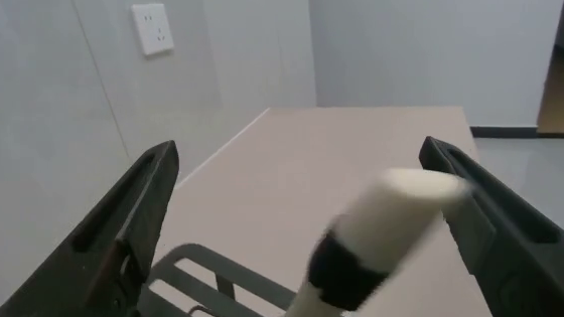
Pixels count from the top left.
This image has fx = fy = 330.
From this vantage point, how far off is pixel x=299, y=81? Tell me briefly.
Roughly 143.9 centimeters from the viewpoint.
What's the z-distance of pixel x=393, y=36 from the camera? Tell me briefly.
I'd estimate 183.4 centimeters.
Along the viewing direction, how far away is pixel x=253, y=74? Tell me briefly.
101.0 centimeters.
